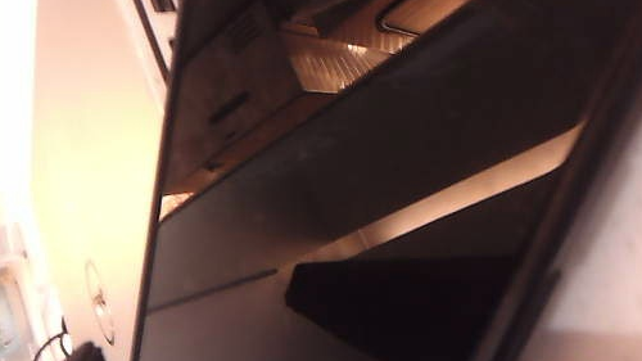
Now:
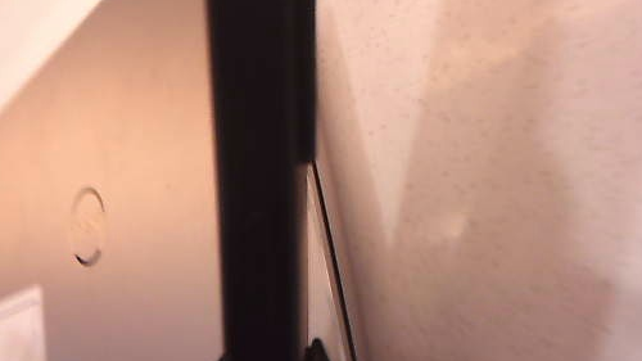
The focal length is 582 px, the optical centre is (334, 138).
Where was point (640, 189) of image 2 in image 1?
out of view
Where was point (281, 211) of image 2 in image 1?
moved
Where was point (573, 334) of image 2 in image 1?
out of view
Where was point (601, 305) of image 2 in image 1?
out of view
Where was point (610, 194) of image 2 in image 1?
[610, 263]
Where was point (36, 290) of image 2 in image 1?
out of view
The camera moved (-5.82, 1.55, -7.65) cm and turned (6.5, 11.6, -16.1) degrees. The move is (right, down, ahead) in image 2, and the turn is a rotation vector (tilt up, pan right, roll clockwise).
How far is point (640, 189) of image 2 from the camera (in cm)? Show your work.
Same point in image 1: out of view, so can't triangulate
Depth ≈ 14.5 cm
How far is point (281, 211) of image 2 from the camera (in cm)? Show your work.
Same point in image 1: it moved, so can't triangulate
Depth ≈ 7.5 cm
